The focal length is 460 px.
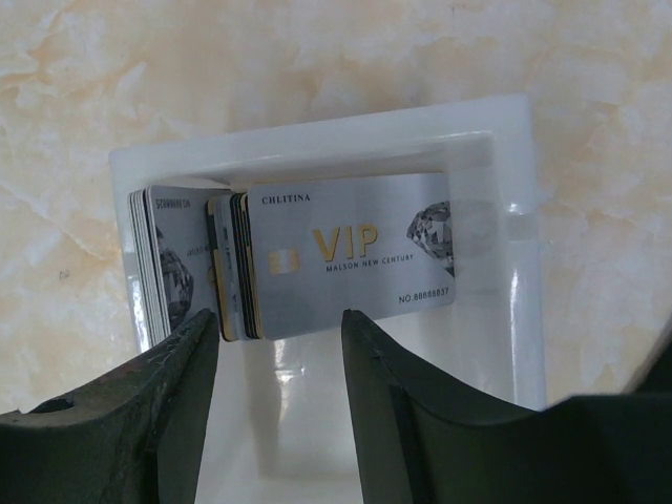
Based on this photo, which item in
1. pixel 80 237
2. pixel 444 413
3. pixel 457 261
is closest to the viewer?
pixel 444 413

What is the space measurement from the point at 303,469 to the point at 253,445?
2.7 centimetres

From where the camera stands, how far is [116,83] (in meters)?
0.207

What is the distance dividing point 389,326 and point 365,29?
0.429 feet

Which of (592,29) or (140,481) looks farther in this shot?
(592,29)

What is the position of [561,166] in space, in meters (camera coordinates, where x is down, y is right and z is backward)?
(-0.036, 0.094, -0.199)

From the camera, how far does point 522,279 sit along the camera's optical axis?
0.523 ft

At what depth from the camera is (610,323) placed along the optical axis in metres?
0.205

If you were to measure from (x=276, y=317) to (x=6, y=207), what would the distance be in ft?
0.539

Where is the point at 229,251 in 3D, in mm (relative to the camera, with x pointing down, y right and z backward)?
(0, -38, -156)

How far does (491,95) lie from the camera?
0.198 meters

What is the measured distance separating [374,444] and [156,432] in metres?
0.046

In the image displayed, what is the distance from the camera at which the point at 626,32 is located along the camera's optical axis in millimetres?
192

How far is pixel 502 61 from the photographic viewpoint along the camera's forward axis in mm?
196

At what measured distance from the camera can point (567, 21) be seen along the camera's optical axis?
0.633 feet

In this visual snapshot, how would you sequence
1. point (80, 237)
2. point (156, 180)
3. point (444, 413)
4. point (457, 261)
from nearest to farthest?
1. point (444, 413)
2. point (156, 180)
3. point (457, 261)
4. point (80, 237)

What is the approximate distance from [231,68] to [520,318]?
0.159 m

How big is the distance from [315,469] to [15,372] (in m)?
0.167

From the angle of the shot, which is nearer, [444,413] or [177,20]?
[444,413]

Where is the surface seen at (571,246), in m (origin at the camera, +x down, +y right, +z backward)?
(-0.002, 0.100, -0.202)

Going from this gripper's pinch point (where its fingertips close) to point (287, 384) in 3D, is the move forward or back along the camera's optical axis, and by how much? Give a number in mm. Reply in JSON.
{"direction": "forward", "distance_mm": 69}

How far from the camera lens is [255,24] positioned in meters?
0.200

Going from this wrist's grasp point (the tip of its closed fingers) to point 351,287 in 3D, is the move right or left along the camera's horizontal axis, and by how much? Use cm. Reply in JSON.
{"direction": "right", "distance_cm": 2.4}

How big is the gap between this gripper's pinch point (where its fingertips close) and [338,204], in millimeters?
48

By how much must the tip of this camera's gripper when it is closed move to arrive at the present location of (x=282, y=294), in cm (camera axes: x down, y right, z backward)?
(-0.6, -0.1, -1.3)

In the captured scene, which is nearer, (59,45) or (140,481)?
(140,481)

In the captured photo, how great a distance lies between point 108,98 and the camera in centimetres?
20.8
